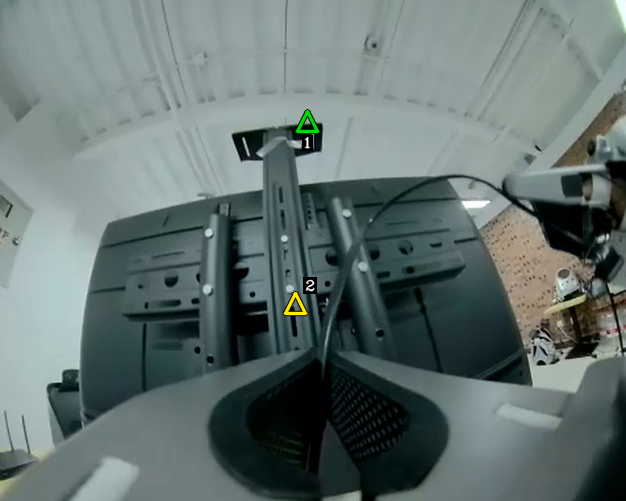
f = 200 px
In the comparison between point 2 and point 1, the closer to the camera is point 2.
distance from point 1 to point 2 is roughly 1.7 m
